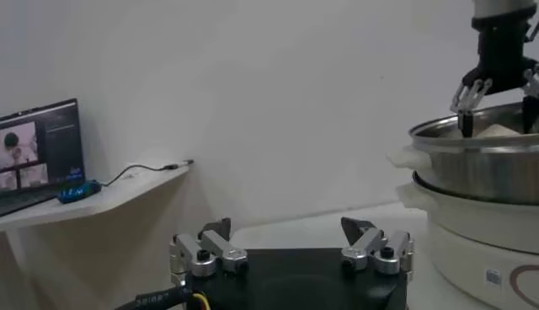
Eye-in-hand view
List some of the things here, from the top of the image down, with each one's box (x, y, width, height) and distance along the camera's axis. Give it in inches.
- black laptop: [0, 99, 85, 117]; 31.6 in
- white electric steamer pot: [388, 104, 151, 206]; 12.1 in
- blue computer mouse: [56, 180, 46, 24]; 21.3 in

